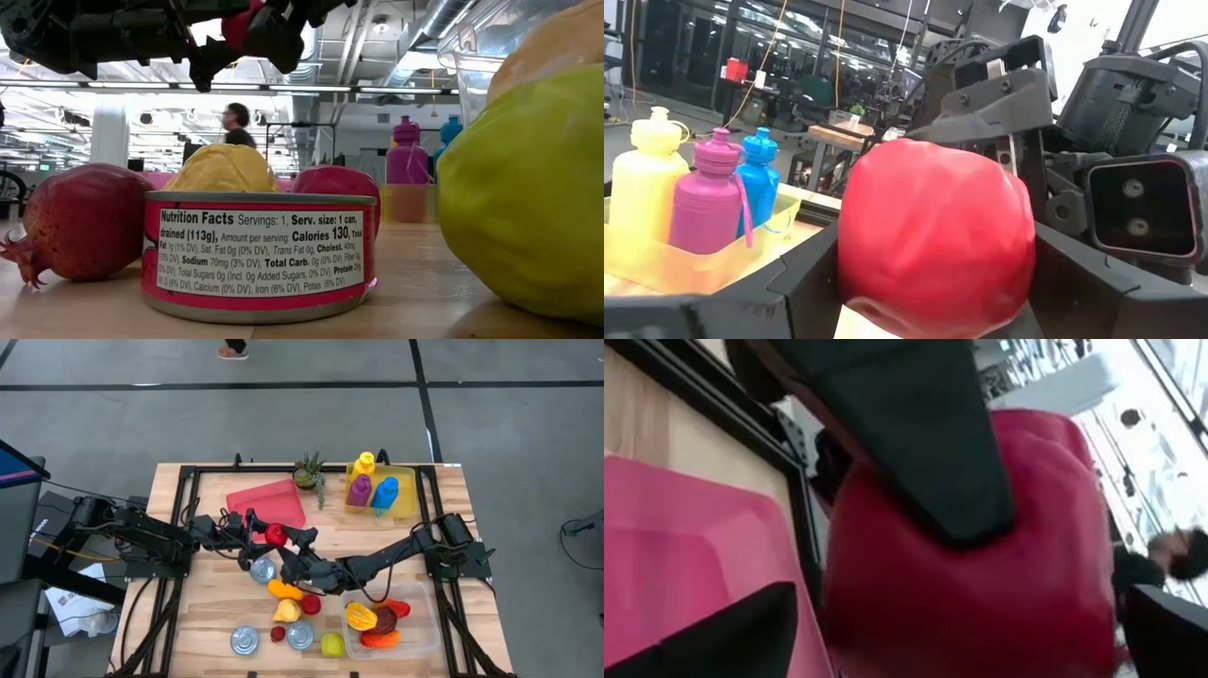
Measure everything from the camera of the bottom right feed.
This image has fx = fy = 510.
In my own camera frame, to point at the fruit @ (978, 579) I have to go up.
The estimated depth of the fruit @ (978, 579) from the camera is 7.8cm.
